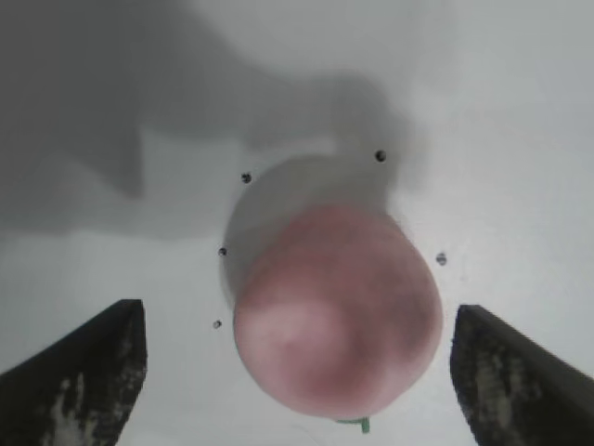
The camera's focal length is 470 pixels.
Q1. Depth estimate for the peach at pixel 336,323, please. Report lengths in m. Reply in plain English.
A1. The picture puts the peach at pixel 336,323 at a depth of 0.140 m.

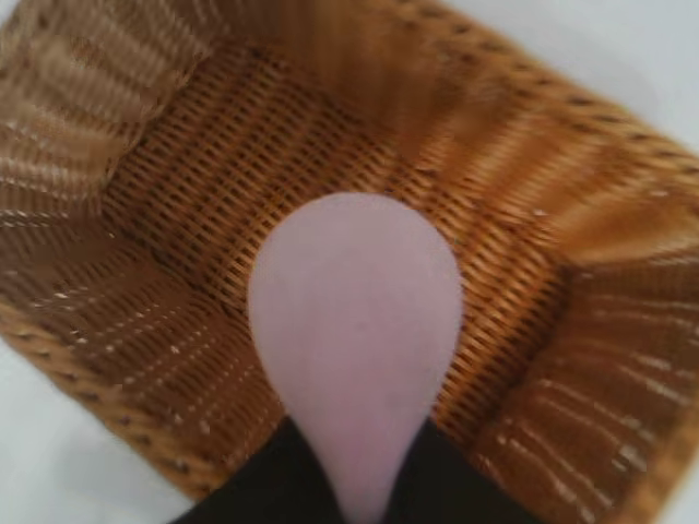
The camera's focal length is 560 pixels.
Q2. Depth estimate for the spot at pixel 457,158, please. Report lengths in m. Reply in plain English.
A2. The picture puts the spot at pixel 457,158 at a depth of 0.241 m.

